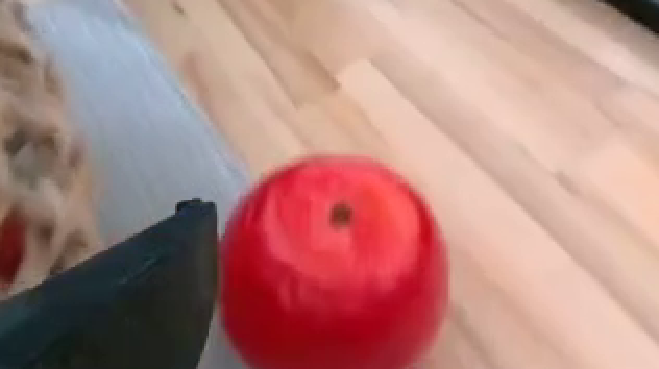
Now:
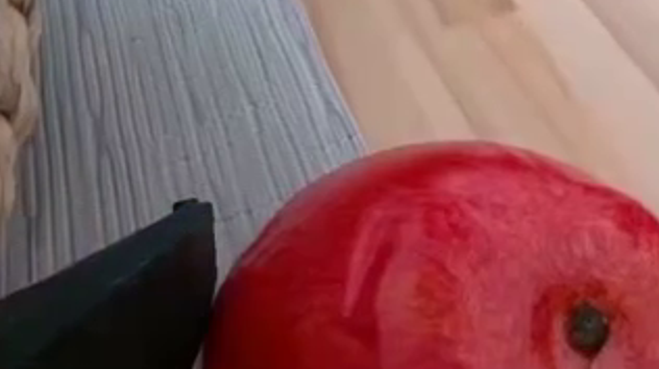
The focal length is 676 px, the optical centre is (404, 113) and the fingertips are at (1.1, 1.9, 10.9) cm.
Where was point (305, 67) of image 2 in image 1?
[213, 151]
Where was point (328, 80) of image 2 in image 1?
[229, 154]
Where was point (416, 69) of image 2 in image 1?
[283, 138]
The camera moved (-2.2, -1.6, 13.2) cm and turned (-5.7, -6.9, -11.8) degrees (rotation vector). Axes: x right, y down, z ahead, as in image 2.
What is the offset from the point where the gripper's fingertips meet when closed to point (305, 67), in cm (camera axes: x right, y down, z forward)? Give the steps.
In image 1: (213, 151)
Lens distortion: small, but the shift is too small to rely on once the turn is undone
Depth by eye ≈ 21.8 cm
Right of the camera = (x − centre x) × depth ÷ focal length = (305 − 404) × 21.8 ÷ 676 = -3.2 cm
Down from the camera = (y − centre y) × depth ÷ focal length = (67 − 113) × 21.8 ÷ 676 = -1.5 cm
From the fingertips = (right, down, depth) − fingertips = (-3.2, -1.5, 21.8) − (1.1, 1.9, 10.9) = (-4.3, -3.4, 10.9) cm
If I closed now, would that point be between the fingertips? no
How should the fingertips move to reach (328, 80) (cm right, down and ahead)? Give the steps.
In image 1: (229, 154)
Lens distortion: small, but the shift is too small to rely on once the turn is undone
Depth by eye ≈ 21.4 cm
Right of the camera = (x − centre x) × depth ÷ focal length = (328 − 404) × 21.4 ÷ 676 = -2.4 cm
Down from the camera = (y − centre y) × depth ÷ focal length = (80 − 113) × 21.4 ÷ 676 = -1.0 cm
From the fingertips = (right, down, depth) − fingertips = (-2.4, -1.0, 21.4) − (1.1, 1.9, 10.9) = (-3.5, -2.9, 10.5) cm
If I closed now, would that point be between the fingertips? no
